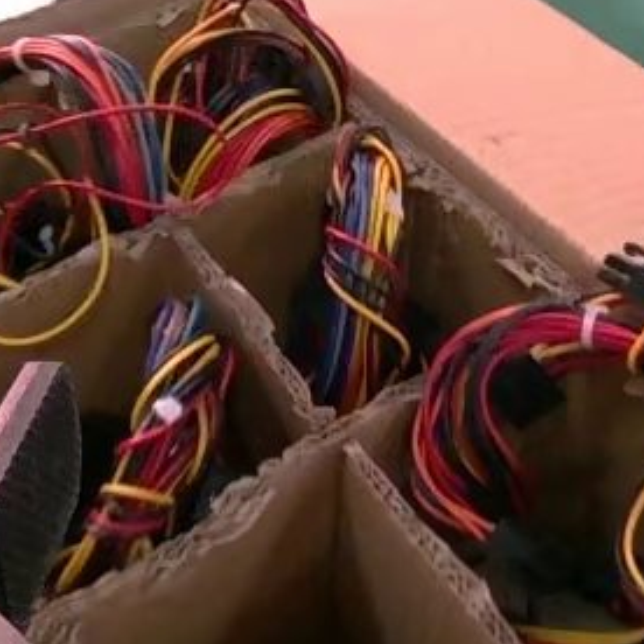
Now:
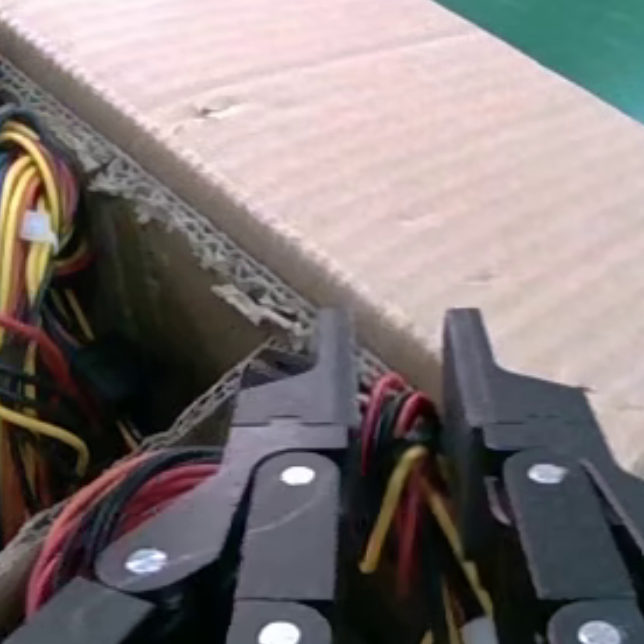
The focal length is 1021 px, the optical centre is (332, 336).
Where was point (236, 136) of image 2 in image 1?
[518, 158]
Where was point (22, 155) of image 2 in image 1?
[379, 155]
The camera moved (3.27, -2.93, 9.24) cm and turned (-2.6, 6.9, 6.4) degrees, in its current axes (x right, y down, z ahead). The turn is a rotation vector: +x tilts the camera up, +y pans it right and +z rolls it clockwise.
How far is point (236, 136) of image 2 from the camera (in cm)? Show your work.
Match in image 1: (518, 158)
Lens distortion: small
Corrected for the turn = (518, 158) rotated by (2.6, -6.9, -6.4) degrees = (371, 100)
Parallax in x = 371 - 236 = 135 px
Pixels from centre = 371 - 332 = 39 px
Depth = (focal length · move right - pixels from centre · move ahead) / parallax = (1021 · 3.27 - 39 · 9.24) / 135 = (3338.67 - 360.36) / 135 = 2978.31 / 135 = 22.1 cm
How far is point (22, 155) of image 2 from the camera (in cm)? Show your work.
Match in image 1: (379, 155)
Lens distortion: small
Corrected for the turn = (379, 155) rotated by (2.6, -6.9, -6.4) degrees = (233, 109)
Parallax in x = 233 - 22 = 211 px
Pixels from centre = 233 - 332 = -99 px
Depth = (focal length · move right - pixels from centre · move ahead) / parallax = (1021 · 3.27 - (-99) · 9.24) / 211 = (3338.67 - (-914.76)) / 211 = 4253.43 / 211 = 20.2 cm
